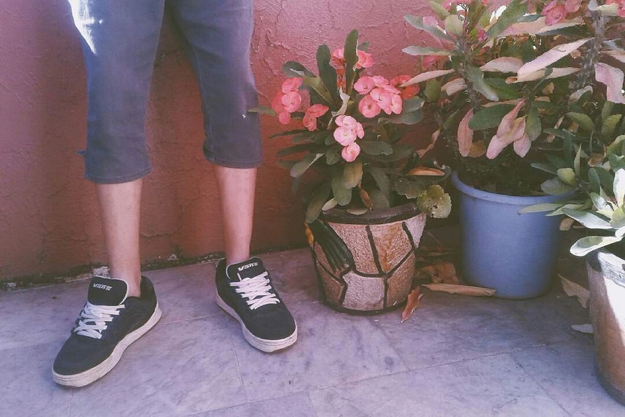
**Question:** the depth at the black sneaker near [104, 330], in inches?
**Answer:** 70.3

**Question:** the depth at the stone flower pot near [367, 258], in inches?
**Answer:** 73.8

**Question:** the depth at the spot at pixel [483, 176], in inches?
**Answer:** 79.6

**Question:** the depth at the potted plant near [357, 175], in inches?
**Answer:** 70.5

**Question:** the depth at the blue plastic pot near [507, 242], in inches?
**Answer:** 76.2

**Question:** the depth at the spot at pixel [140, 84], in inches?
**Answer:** 68.0

